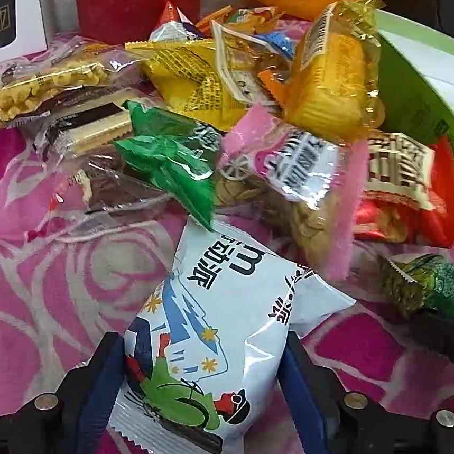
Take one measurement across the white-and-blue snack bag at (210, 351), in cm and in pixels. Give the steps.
True size ~ 5.2 cm
Endpoints: (140, 311), (273, 387)
Size in the image = sqrt((273 - 140)**2 + (387 - 311)**2) = 153 px
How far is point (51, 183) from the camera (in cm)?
17.0
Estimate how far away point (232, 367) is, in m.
0.10
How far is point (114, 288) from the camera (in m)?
0.14
